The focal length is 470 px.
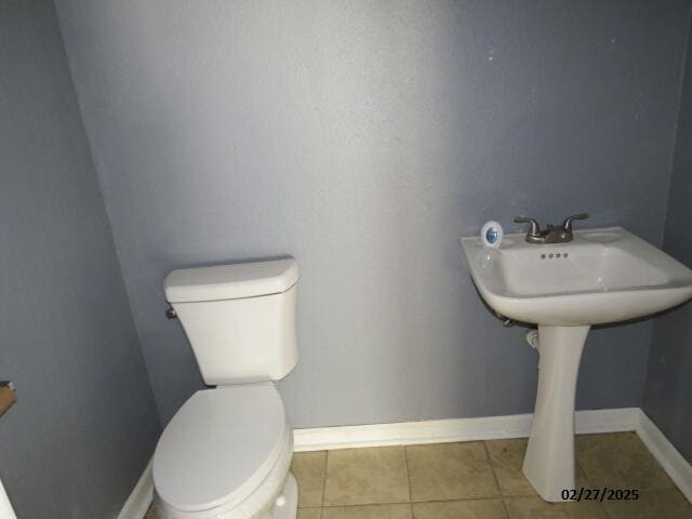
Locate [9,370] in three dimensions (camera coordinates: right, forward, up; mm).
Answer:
(-758, 1054, -249)

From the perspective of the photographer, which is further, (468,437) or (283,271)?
(468,437)

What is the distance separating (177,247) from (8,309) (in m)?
0.53

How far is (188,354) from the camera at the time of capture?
1656 millimetres

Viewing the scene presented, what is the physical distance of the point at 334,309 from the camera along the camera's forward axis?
5.23 feet

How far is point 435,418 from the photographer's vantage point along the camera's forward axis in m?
1.74

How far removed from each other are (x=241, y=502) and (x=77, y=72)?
4.13 feet

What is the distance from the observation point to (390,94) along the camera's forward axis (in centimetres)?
136

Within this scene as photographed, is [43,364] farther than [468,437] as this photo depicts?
No

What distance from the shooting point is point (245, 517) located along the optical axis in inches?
43.3

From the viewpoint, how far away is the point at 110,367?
146 cm

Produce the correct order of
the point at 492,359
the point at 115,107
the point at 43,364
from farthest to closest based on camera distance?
1. the point at 492,359
2. the point at 115,107
3. the point at 43,364

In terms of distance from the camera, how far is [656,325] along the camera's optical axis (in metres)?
1.58

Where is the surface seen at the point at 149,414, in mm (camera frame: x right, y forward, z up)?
(-707, 1688, -559)

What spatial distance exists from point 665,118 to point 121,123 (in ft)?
5.29

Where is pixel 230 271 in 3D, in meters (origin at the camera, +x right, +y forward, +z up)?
(-0.36, 1.46, -0.04)

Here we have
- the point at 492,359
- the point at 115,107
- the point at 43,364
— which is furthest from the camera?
the point at 492,359

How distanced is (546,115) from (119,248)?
1396 mm

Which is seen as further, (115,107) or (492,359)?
(492,359)

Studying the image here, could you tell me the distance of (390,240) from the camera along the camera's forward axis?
1511 mm

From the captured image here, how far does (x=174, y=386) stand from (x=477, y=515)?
1.12 meters

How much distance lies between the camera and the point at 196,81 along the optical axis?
135cm

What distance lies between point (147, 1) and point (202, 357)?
1.04m
